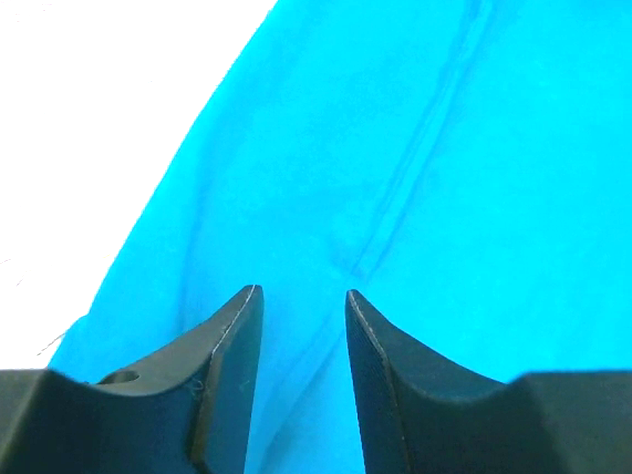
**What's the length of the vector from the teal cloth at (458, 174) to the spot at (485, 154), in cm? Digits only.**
1.9

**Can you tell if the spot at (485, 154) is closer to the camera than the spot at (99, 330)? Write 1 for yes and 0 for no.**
0

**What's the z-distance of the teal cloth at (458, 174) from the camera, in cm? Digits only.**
22.2

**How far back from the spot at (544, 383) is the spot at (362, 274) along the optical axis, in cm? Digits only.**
17.5

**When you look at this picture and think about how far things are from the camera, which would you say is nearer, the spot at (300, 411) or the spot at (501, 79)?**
spot at (300, 411)

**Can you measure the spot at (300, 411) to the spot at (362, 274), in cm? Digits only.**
7.0

